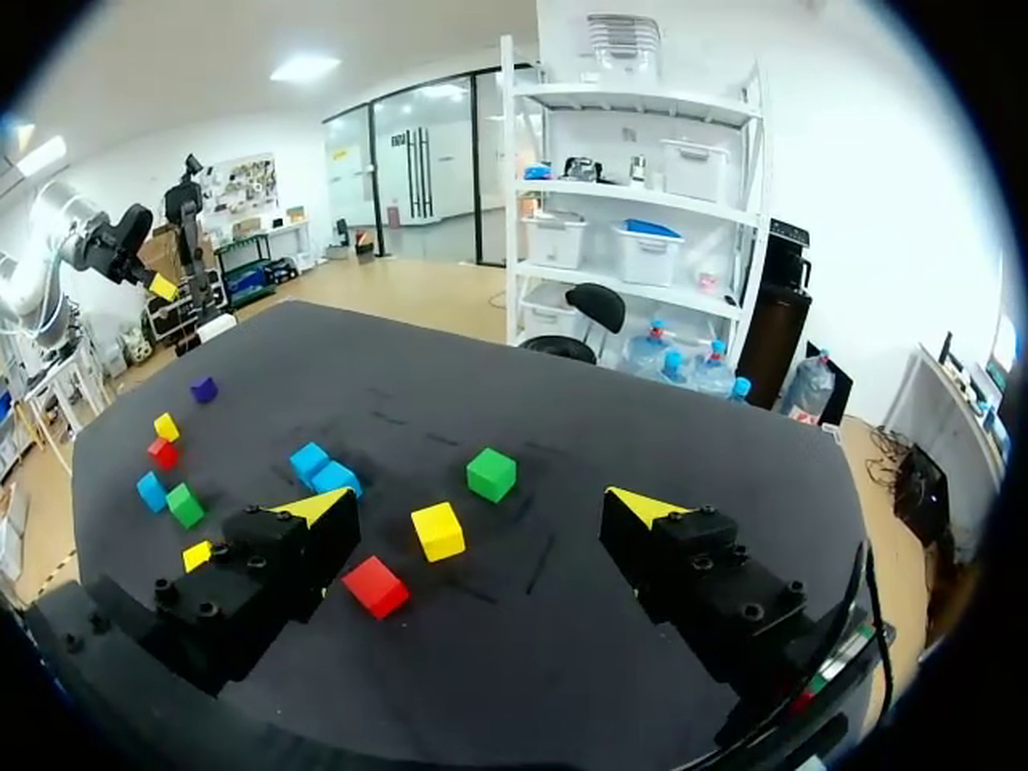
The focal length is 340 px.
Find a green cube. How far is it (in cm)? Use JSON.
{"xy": [490, 474], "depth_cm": 26.5}
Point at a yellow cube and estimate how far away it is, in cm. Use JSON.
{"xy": [437, 529], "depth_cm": 22.0}
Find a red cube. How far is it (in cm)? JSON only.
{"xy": [376, 585], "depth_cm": 18.0}
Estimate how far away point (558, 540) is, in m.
0.240
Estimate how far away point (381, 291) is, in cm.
296.9
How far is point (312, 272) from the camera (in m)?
3.790
